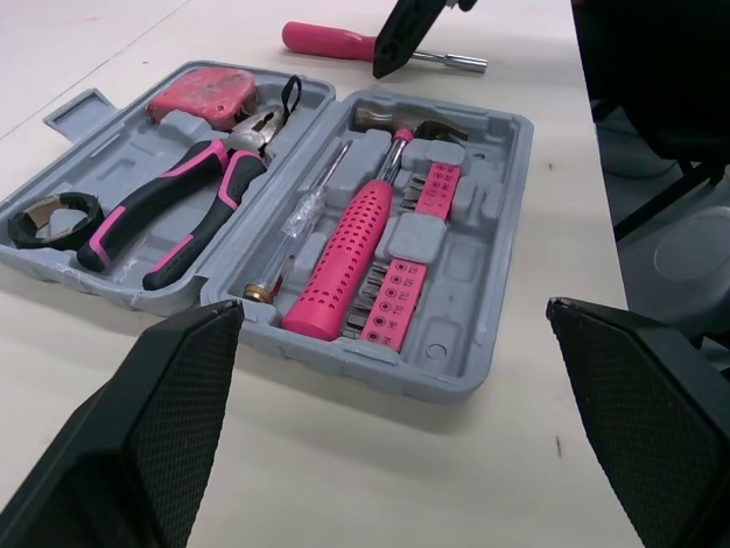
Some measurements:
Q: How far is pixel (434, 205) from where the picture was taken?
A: 22.9 cm
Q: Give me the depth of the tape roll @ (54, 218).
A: 22.9 cm
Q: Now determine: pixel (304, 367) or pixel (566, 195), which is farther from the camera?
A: pixel (566, 195)
